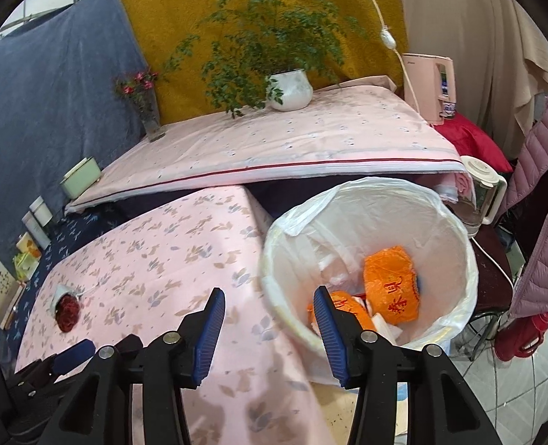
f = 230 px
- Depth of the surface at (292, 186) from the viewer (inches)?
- Looks like 17.9 inches.
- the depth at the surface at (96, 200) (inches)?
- I'd estimate 24.5 inches.
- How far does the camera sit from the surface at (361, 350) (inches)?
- It's 2.7 inches away.
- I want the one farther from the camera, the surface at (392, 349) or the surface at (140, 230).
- The more distant is the surface at (140, 230).
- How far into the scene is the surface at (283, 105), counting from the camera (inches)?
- Approximately 26.8 inches.
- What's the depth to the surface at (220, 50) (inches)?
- Around 26.2 inches.
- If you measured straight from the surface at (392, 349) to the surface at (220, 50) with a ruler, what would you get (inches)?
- My estimate is 37.4 inches.
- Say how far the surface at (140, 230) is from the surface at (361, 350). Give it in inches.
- ~18.0 inches
